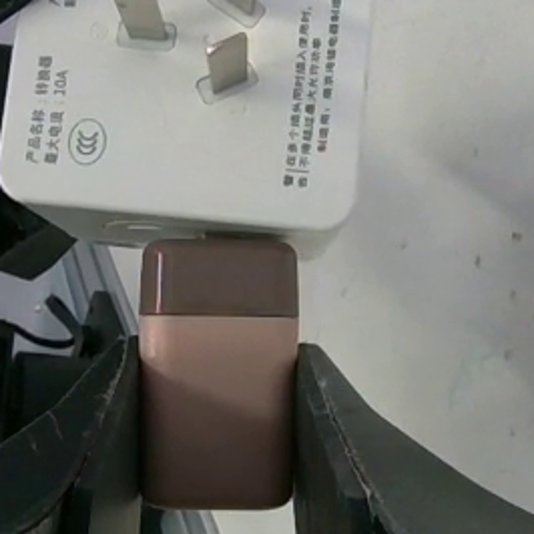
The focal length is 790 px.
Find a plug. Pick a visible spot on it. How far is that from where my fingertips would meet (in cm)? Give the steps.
Where the fingertips would meet: pixel (219, 364), depth: about 14.9 cm
Plug: pixel (195, 137), depth: about 12.7 cm
Ahead = object depth - fingertip depth = 12.7 - 14.9 = -2.2 cm
Right of the fingertips: about -0.4 cm
Down from the fingertips: about -3.9 cm
Total distance = sqrt(ahead^2 + right^2 + down^2) = sqrt((-2.2)^2 + (-0.4)^2 + (-3.9)^2) = 4.5 cm
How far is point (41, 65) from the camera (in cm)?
13.0
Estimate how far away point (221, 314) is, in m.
0.130
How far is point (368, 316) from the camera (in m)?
0.273
